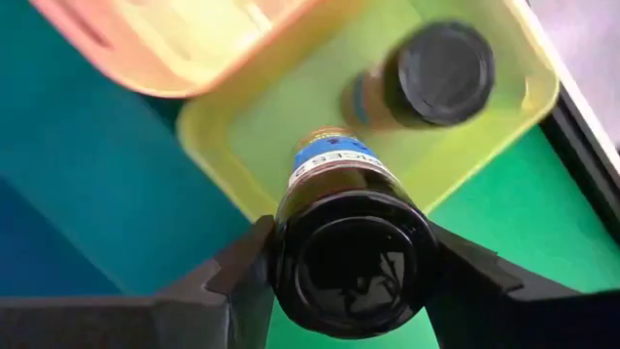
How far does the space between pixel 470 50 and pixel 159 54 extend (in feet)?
0.60

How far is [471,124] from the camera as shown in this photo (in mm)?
225

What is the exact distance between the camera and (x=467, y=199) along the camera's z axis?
0.815ft

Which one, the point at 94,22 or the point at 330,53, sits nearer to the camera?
the point at 94,22

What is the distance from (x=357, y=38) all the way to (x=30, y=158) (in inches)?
9.33

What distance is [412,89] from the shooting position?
0.12 m

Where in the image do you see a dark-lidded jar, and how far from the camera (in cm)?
(350, 256), 7.5 cm

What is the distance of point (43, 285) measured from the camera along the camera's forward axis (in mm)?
185

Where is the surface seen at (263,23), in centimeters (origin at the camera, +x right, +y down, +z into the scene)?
(-3.2, -10.2, 21.5)

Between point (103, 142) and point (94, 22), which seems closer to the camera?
point (94, 22)

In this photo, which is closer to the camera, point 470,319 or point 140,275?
point 470,319

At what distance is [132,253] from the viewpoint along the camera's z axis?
22.4 cm

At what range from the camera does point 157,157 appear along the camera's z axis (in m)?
0.22

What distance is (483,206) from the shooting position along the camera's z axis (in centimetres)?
25.0

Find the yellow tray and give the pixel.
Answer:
(486,136)

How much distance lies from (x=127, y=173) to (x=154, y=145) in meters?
0.03

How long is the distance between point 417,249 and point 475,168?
0.12 m

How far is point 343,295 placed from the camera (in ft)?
0.26

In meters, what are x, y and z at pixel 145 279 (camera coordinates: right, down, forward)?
(-0.118, 0.075, 0.227)
